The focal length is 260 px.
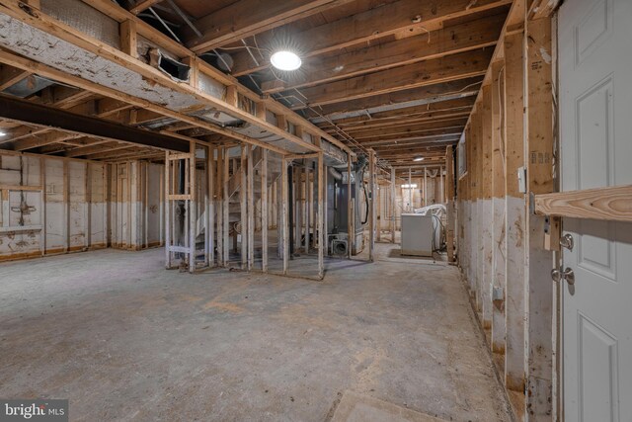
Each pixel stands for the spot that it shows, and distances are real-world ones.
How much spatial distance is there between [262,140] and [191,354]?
2.47 m

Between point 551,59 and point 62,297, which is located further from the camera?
point 62,297

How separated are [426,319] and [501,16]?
2602 millimetres

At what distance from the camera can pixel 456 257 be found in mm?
5027

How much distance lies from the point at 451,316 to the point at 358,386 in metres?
1.52

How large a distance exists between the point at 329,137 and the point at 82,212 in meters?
6.66

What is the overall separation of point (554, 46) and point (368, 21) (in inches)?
45.0

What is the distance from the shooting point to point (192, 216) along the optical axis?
4.43 metres

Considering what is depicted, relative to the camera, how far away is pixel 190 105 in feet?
7.30

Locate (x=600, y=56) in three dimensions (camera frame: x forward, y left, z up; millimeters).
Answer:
(882, -961, 520)

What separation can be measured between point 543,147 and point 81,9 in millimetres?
2475

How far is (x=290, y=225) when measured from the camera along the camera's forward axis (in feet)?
18.5

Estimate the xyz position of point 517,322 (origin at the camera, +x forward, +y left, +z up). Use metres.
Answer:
(1.60, -1.24, -0.68)

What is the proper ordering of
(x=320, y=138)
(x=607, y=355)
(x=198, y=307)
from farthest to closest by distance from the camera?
(x=320, y=138) > (x=198, y=307) > (x=607, y=355)

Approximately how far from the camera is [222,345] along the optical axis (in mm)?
2148

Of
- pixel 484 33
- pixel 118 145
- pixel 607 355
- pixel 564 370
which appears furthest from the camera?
pixel 118 145

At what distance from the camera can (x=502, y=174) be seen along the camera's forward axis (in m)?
1.89

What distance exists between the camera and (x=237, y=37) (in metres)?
1.87

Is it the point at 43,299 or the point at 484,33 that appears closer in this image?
the point at 484,33

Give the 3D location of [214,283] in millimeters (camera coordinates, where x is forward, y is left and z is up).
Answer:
(3861, 1496, -1065)

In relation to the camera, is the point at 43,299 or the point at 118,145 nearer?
the point at 43,299

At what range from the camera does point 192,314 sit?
108 inches

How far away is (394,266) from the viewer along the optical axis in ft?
16.2
